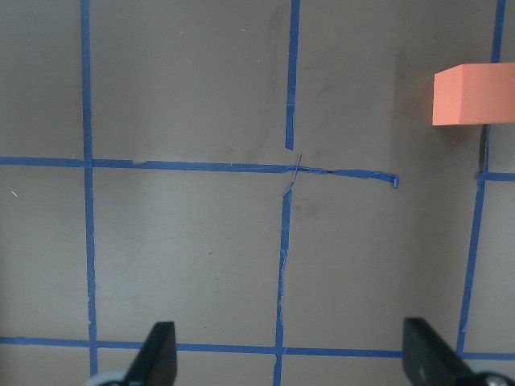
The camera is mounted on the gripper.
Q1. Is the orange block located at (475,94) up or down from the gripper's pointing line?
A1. Up.

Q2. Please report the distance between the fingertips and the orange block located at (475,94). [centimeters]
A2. Roughly 34.5 cm.

